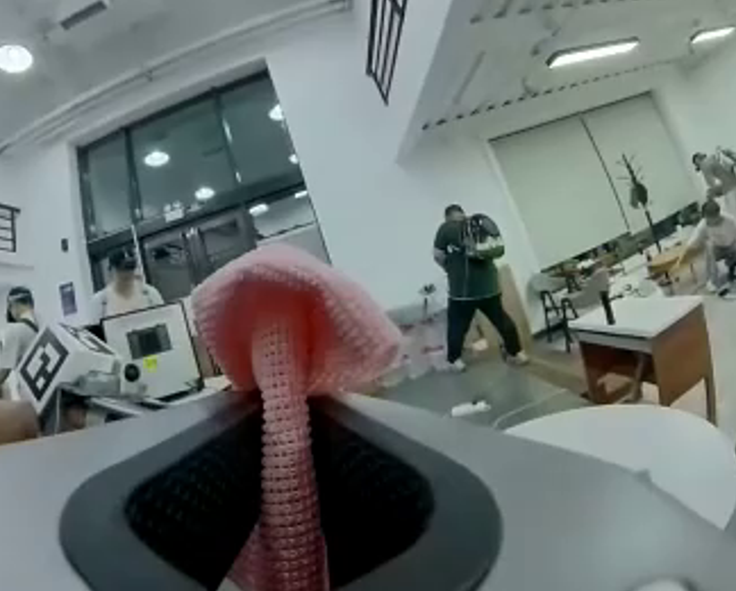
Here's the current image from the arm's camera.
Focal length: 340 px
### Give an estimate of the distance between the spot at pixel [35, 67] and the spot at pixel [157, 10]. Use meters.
2.22 metres

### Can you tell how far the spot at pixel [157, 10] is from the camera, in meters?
2.95 metres

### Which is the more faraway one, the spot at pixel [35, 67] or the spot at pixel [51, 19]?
the spot at pixel [35, 67]

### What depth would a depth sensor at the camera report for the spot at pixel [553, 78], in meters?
3.76 metres

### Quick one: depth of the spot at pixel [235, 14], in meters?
3.80 metres

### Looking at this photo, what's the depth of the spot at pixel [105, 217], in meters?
4.22 metres

